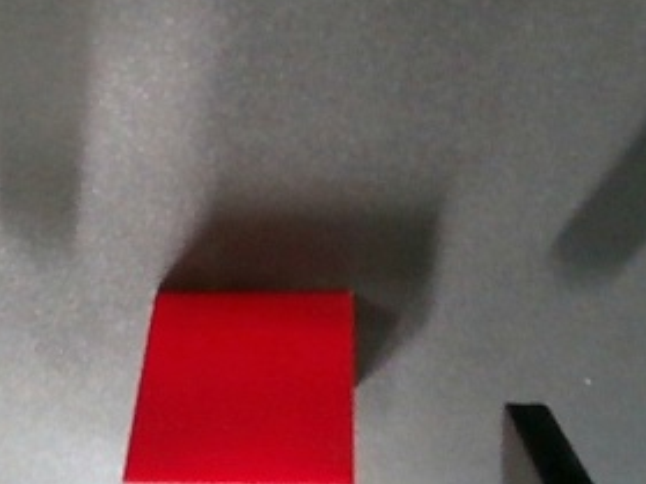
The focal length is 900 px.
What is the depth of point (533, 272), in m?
0.148
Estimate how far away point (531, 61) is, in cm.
11.8
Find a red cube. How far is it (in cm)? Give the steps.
Pixel: (241, 424)
Edge pixels: (133, 430), (353, 430)
Span in the image = 353 - 133 = 220 px
Actual span ~ 3.4 cm
Distance = focal length * actual span / span in the image = 900 * 3.4 / 220 = 13.9 cm
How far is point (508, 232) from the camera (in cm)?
14.2
